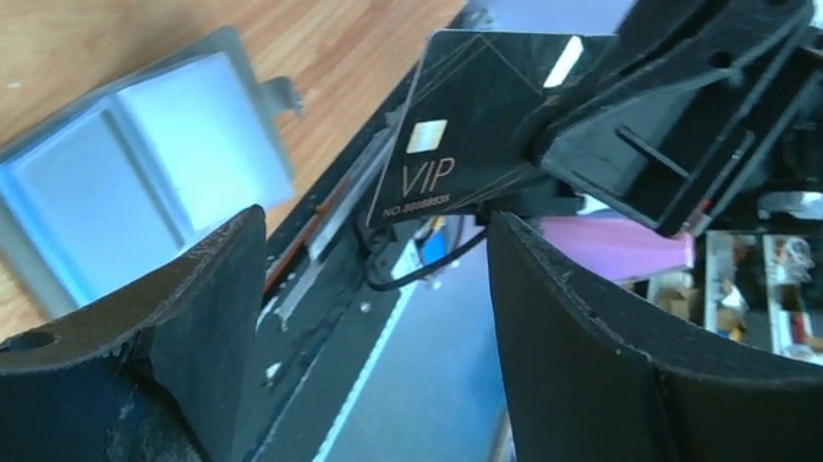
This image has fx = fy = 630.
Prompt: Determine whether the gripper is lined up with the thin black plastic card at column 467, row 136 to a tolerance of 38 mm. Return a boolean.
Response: True

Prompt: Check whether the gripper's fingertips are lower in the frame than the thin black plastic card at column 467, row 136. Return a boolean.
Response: True

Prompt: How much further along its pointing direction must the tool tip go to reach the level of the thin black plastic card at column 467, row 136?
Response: ~24 mm

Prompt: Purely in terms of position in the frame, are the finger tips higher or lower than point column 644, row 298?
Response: Higher

